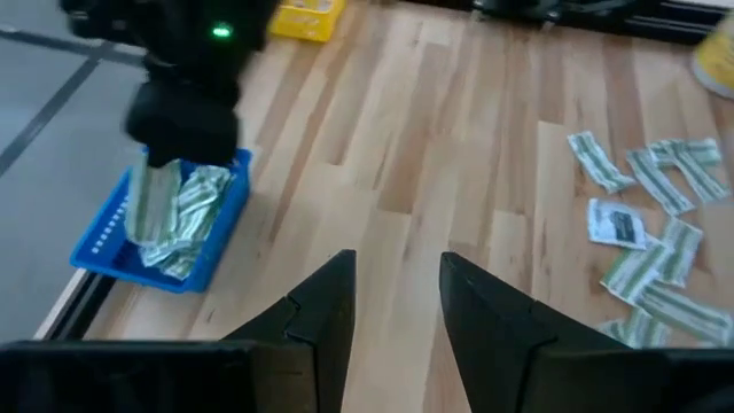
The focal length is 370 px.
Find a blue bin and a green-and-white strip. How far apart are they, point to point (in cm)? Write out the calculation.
Blue bin: pixel (106, 254), depth ≈ 34.8 cm
Green-and-white strip: pixel (602, 171), depth ≈ 43.5 cm
Difference in the image plane ≈ 53.1 cm
Depth difference = 43.5 - 34.8 = 8.7 cm
Distance = sqrt(difference in the image plane^2 + depth difference^2) = sqrt(53.1^2 + 8.7^2) = 53.8 cm
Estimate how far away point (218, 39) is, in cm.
24.0
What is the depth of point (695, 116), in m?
0.48
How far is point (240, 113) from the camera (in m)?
0.48
